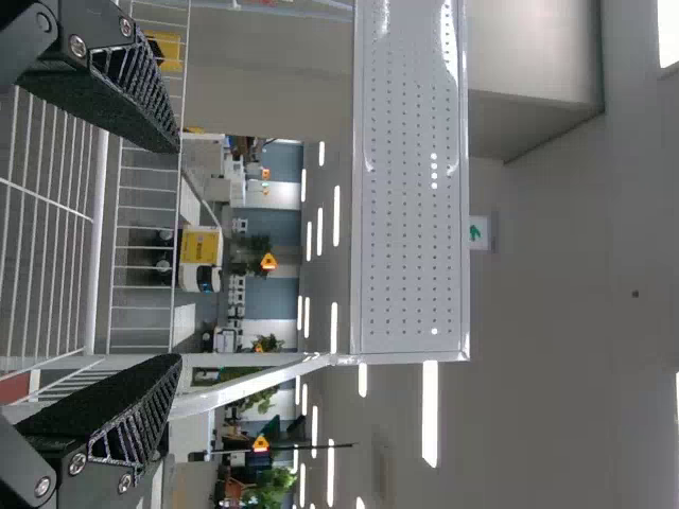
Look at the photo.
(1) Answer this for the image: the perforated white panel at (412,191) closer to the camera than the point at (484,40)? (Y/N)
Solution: Y
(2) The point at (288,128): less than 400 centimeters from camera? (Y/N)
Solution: Y
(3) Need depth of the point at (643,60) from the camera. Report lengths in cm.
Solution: 175.6 centimeters
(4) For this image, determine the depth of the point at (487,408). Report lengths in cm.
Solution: 282.1 centimeters
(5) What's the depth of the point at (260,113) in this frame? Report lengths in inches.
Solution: 81.2 inches
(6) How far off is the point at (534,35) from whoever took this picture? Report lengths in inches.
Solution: 75.0 inches
